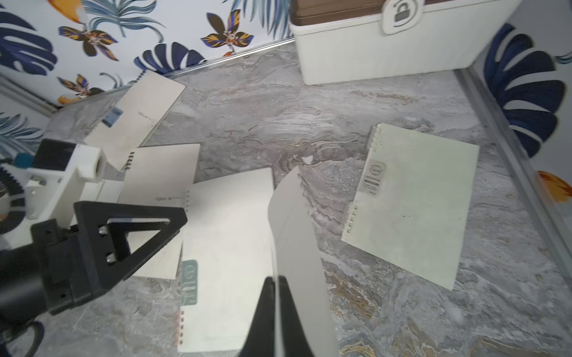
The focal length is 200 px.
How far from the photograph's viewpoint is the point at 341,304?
29.5cm

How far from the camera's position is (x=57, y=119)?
2.069 feet

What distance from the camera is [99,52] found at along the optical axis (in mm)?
545

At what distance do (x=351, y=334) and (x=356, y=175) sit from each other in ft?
0.739

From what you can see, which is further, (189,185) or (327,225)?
(189,185)

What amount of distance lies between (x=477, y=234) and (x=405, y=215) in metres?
0.095

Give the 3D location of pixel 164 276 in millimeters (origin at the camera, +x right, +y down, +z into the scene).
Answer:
(-207, 173, 366)

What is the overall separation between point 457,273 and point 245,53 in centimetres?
61.3

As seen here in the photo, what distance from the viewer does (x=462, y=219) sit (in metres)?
0.302

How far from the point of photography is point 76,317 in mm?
377

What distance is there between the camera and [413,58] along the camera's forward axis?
37.9 centimetres

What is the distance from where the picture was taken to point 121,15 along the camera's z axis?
1.571 feet

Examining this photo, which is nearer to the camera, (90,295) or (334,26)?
(90,295)

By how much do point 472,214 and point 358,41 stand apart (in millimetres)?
320

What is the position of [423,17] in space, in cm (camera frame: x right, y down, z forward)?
(23.1, -23.3, 31.5)

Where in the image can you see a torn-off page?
[291,223]

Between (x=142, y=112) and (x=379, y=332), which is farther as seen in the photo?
(x=142, y=112)

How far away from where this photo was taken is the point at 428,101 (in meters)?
0.384
